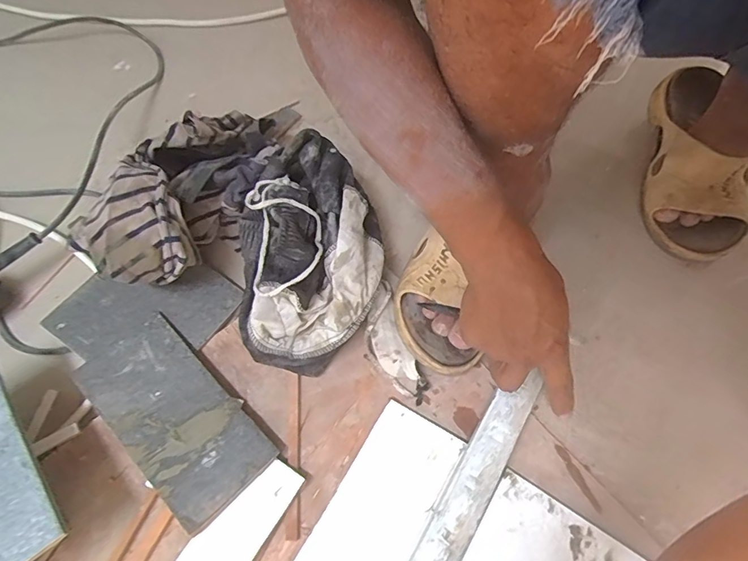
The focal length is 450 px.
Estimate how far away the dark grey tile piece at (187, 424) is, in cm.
42.6
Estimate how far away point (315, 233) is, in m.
0.403
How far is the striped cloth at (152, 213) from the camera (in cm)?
49.5
